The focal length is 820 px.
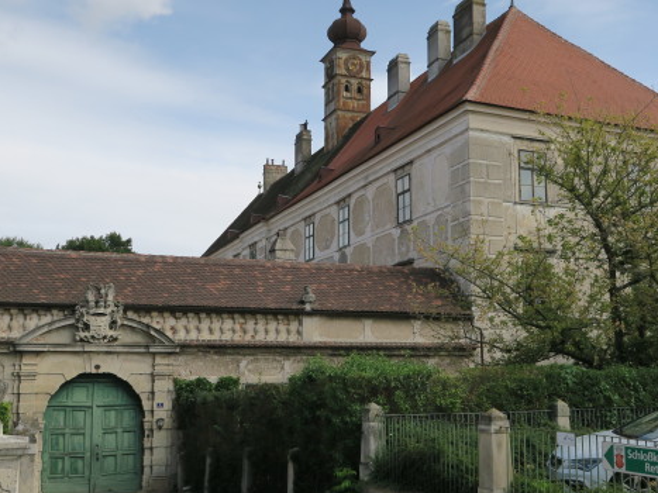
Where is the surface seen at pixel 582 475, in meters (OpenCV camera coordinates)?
(3.03, 2.73, 9.57)

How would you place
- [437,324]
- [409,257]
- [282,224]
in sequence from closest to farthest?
1. [437,324]
2. [409,257]
3. [282,224]

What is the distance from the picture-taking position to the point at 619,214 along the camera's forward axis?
1740 centimetres

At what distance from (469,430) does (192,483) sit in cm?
1012

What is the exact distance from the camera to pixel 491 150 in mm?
24905

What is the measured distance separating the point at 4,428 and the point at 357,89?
3034 centimetres

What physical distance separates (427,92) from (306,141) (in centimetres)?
1694

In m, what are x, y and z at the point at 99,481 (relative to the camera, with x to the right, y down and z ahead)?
(-5.48, 5.61, 19.51)

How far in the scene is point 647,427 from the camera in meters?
11.5

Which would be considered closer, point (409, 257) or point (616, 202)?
point (616, 202)

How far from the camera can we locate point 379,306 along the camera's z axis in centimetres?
2223

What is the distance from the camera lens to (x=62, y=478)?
19089mm

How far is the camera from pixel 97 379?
1981cm

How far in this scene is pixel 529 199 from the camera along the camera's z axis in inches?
1006

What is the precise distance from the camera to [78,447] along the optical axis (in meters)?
19.4

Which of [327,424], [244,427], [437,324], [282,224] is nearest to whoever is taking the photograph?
[327,424]

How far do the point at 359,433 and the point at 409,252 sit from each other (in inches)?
598

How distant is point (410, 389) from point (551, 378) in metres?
3.22

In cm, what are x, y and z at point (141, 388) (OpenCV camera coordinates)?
(-455, 344, 1988)

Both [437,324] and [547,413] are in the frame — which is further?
[437,324]

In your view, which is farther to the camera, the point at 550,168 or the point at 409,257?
the point at 409,257

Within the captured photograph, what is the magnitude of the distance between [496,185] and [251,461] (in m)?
12.7

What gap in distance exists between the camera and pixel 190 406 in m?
19.6
